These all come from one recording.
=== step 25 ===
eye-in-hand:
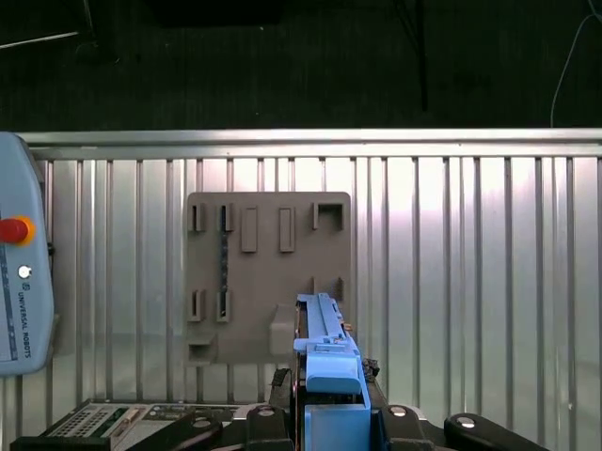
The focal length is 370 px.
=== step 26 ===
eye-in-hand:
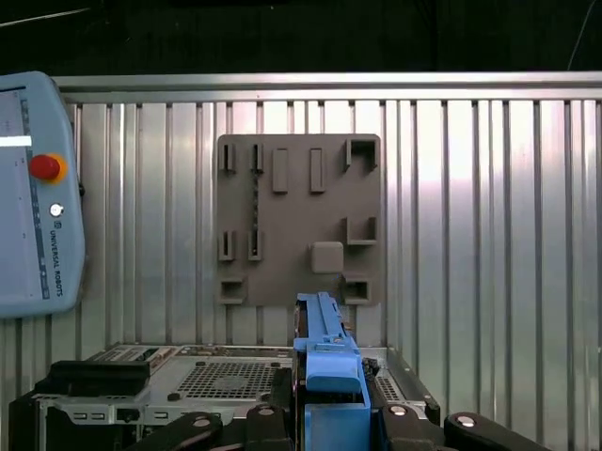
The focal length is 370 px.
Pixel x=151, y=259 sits forty-eight centimetres from the camera.
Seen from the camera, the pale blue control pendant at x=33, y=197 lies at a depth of forty-five centimetres.
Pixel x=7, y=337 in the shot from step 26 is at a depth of forty-eight centimetres.
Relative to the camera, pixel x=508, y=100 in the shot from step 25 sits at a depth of one hundred twenty-nine centimetres.
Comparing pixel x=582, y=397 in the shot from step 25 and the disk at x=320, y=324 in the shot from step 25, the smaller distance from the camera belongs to the disk at x=320, y=324 in the shot from step 25.
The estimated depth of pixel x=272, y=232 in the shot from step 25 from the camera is forty-seven centimetres.
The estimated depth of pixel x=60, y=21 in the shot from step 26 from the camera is one hundred twenty-one centimetres.
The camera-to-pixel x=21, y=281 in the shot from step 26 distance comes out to forty-five centimetres.
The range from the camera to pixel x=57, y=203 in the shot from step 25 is forty-eight centimetres.
